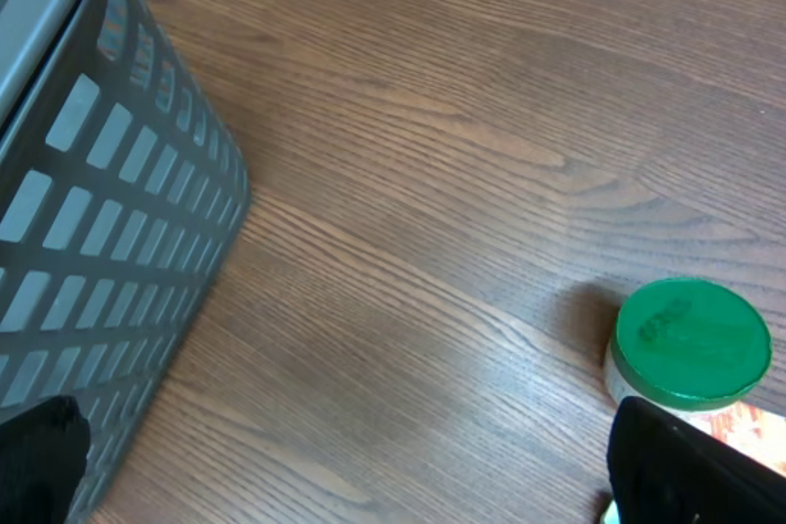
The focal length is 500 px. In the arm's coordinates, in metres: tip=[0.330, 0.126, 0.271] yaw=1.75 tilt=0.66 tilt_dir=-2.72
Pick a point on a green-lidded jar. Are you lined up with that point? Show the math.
Green-lidded jar: pixel (689, 349)
Going straight down, the gripper lands at: (394, 363)
Offset right in the picture ≈ 0.154 m
Offset up in the picture ≈ 0.014 m
Picture right, in the arm's axes = (cos(yaw), sin(yaw)) = (cos(1.75), sin(1.75)) = (-0.178, 0.984)
Picture up, in the arm's axes = (-sin(yaw), cos(yaw)) = (-0.984, -0.178)
Move = offset right × picture right + offset up × picture up = 0.154 × (-0.178, 0.984) + 0.014 × (-0.984, -0.178) = (-0.041, 0.149) m
Goal = tip + move = (0.330, 0.126) + (-0.041, 0.149) = (0.289, 0.275) m
Length of the move = √((-0.041)² + 0.149²) = 0.155 m
Lined up (within 0.02 m)? 0.155 ≥ 0.02, so no
